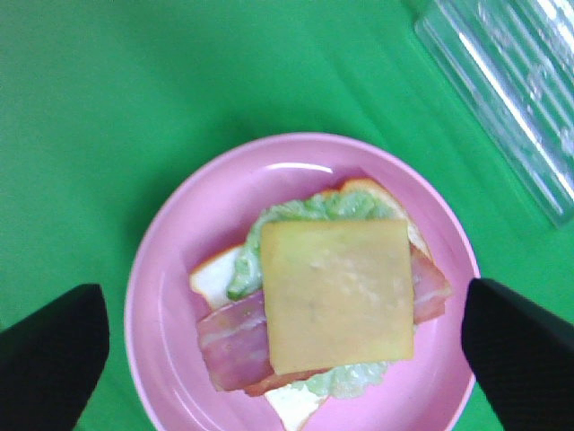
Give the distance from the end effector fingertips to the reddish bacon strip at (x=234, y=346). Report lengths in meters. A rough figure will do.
Around 0.14 m
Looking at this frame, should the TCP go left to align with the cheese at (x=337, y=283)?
No
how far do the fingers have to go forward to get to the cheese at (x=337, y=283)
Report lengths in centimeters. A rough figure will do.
Around 11 cm
